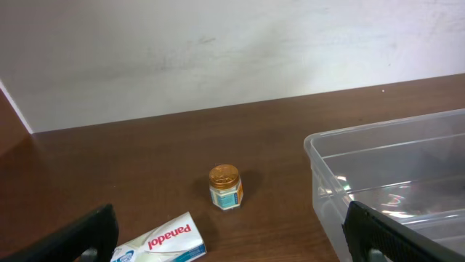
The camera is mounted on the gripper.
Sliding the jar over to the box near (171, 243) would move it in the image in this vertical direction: down.
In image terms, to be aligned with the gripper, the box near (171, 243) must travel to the right.
